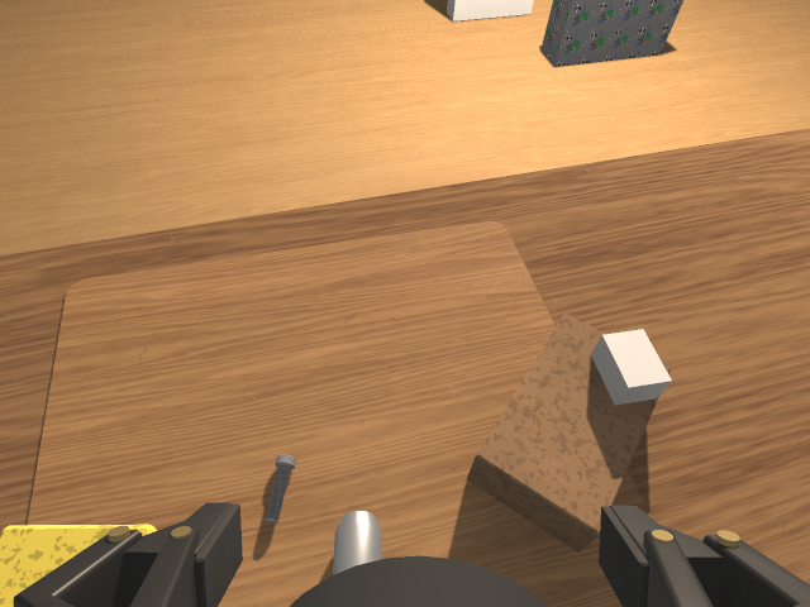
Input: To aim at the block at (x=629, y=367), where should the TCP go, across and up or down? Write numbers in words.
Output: ninety-five millimetres right; twenty-one millimetres up
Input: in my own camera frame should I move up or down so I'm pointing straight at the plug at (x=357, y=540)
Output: down
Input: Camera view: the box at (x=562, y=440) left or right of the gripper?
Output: right
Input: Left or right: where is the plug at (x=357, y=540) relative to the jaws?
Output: left
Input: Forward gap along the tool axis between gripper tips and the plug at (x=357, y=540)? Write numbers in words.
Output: sixty-six millimetres
